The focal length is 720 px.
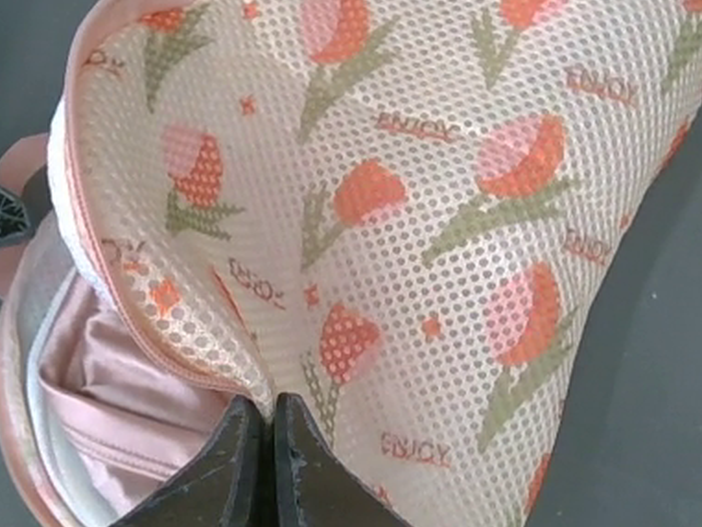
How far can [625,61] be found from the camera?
9.14 inches

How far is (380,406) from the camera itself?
20.1 cm

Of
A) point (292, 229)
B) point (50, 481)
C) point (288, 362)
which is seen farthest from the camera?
point (50, 481)

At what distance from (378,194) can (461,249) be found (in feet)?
0.096

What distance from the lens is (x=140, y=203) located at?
158 millimetres

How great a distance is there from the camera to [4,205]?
0.223 metres

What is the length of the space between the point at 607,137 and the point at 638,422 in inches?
3.59

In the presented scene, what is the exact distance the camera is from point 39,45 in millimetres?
323

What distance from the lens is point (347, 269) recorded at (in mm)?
208

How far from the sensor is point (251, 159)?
20.3 centimetres

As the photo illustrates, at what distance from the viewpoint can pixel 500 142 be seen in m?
0.227

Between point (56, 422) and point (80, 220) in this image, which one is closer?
point (80, 220)

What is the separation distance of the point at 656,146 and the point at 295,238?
12.0 cm

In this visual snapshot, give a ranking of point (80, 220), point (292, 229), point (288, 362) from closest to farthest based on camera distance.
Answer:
point (80, 220)
point (288, 362)
point (292, 229)

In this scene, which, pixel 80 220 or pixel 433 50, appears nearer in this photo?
pixel 80 220

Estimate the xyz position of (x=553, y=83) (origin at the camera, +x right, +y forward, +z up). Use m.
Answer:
(0.061, 0.231, 0.055)

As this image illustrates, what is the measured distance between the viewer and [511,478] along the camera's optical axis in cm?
20.9

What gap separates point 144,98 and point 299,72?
0.185 feet

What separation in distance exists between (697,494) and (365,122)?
15.5 centimetres

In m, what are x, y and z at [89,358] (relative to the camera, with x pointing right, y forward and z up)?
(-0.085, 0.228, -0.031)

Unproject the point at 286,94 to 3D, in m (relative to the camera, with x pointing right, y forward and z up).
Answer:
(-0.020, 0.217, 0.050)

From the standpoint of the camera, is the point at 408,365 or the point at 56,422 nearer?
the point at 408,365
